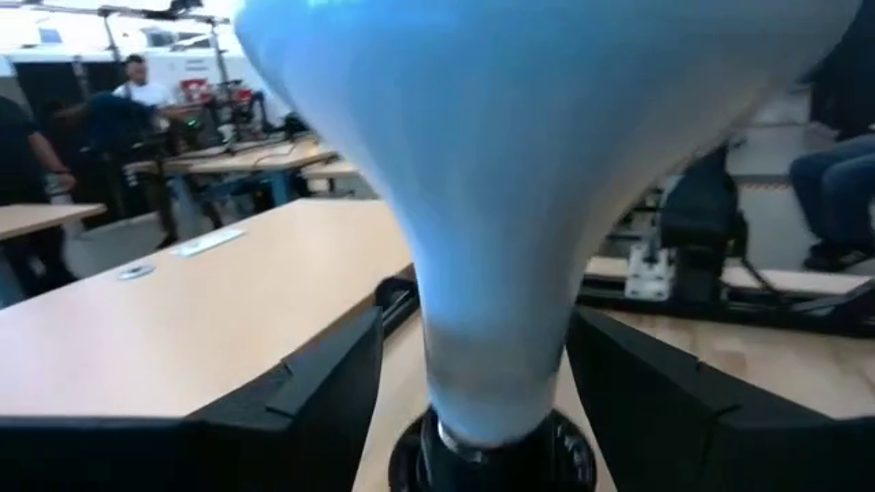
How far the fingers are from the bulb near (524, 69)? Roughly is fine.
7 centimeters
